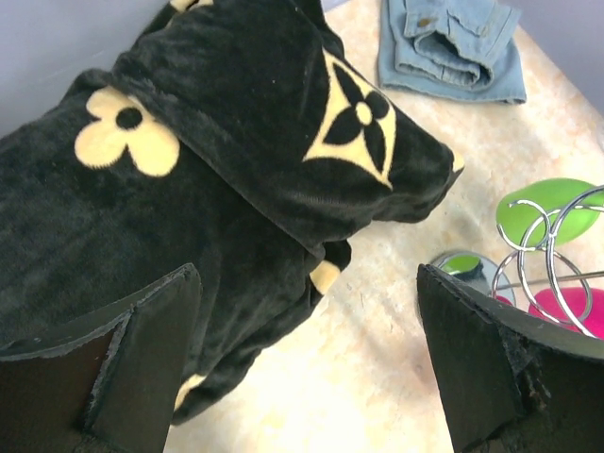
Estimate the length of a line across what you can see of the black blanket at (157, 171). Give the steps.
Physical size ≈ 32.3 cm
Edges: (76, 79), (294, 327)
Size in pixels = √((294 - 76)² + (327 - 79)²) = 330 px
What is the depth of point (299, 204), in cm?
33.5
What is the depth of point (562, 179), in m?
0.408
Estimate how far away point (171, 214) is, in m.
0.293
